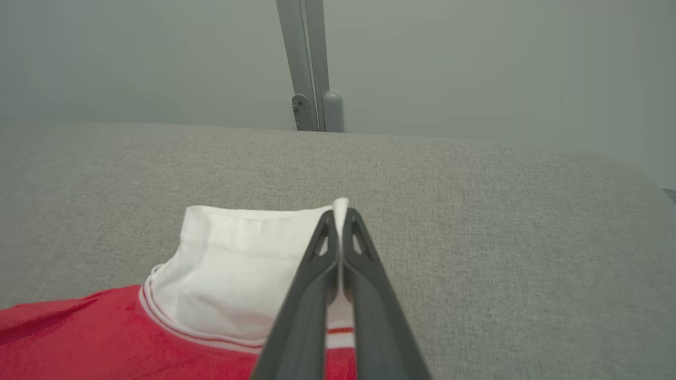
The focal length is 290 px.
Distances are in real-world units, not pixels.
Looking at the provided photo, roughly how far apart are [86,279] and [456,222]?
0.30 m

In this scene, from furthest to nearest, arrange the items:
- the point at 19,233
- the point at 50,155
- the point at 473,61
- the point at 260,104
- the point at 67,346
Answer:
the point at 260,104, the point at 473,61, the point at 50,155, the point at 19,233, the point at 67,346

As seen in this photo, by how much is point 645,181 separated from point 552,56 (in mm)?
273

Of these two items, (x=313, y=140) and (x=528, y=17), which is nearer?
(x=313, y=140)

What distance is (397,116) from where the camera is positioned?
2.011 feet

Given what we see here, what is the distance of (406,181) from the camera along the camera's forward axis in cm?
27.7

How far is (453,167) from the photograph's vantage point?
0.957 ft

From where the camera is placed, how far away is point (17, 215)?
0.25m

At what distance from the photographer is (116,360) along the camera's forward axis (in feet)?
0.53

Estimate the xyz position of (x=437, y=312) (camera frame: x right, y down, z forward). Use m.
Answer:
(0.068, 0.084, 0.198)

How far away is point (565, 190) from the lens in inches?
10.75

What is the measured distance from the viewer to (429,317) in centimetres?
19.6

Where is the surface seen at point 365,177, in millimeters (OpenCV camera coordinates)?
(26, -12, 280)

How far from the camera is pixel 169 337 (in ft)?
0.54

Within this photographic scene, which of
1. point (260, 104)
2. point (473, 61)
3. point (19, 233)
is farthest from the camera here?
point (260, 104)

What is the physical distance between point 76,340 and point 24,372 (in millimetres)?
35

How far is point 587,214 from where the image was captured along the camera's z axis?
0.26 meters

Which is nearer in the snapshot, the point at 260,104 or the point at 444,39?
the point at 444,39

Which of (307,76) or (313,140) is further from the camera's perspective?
(307,76)

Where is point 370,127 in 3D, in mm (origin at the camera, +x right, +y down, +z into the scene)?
(72, -140, 649)

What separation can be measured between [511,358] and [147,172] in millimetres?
346

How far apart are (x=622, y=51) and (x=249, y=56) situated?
62.3 cm

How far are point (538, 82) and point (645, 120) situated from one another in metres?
0.23
